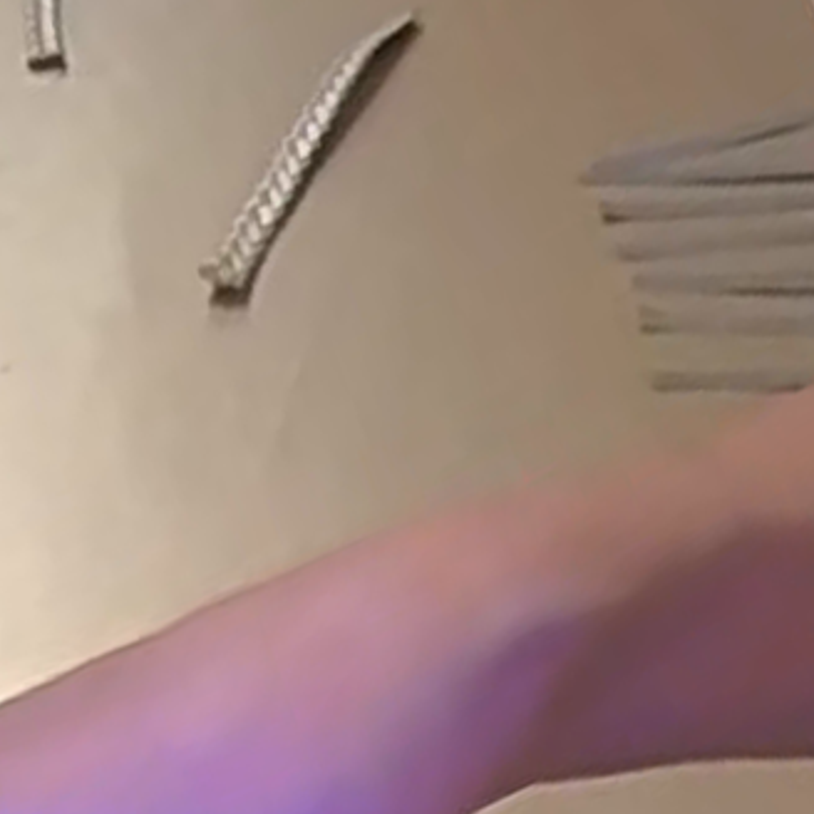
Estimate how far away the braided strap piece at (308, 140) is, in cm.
65.9
